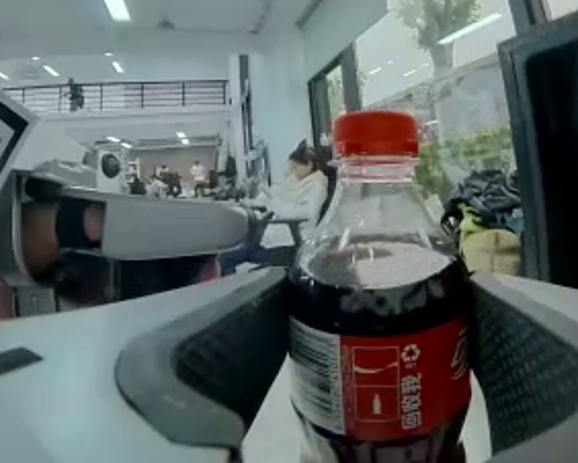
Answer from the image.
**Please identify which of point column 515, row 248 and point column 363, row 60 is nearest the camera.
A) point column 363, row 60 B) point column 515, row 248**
B) point column 515, row 248

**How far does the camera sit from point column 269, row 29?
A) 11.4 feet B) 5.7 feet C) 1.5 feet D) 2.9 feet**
A) 11.4 feet

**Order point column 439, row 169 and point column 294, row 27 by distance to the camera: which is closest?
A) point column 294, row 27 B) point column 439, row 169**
B) point column 439, row 169

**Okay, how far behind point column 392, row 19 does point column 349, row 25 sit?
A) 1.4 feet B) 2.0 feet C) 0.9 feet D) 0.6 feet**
A) 1.4 feet

